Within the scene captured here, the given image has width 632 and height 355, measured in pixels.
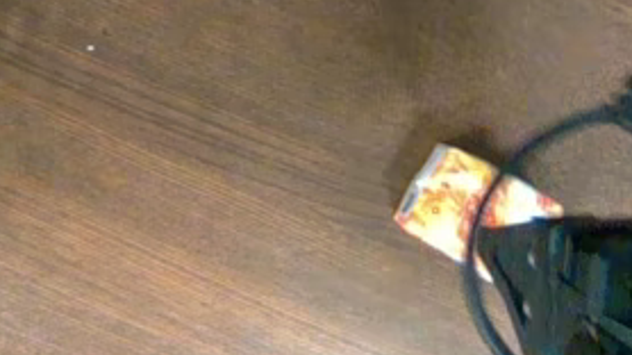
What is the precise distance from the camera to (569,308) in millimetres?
296

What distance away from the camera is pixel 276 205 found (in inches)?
16.89

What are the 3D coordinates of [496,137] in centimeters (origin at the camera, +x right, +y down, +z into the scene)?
(10.2, -2.4, 44.7)

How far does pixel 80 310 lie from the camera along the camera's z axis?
417 mm

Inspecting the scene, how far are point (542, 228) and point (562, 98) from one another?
0.536 ft

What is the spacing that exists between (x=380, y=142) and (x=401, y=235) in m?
0.06

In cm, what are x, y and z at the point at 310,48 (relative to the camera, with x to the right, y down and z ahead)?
(-0.4, -7.4, 42.1)

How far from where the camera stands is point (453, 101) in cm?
44.0

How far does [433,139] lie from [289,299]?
12.3 cm

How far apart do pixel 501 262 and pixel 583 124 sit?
0.14 m

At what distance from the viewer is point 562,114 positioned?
1.484 feet

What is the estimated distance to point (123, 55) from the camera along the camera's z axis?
0.40 m

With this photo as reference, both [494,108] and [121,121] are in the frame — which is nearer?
[121,121]

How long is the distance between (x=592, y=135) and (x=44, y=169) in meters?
0.32

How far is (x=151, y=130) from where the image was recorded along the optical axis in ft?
1.35

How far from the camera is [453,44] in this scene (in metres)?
0.43

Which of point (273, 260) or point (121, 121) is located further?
point (273, 260)

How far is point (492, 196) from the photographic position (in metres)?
0.43

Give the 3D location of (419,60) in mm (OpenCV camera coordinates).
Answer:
(58, -68, 433)

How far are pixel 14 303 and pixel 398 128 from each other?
0.24 meters
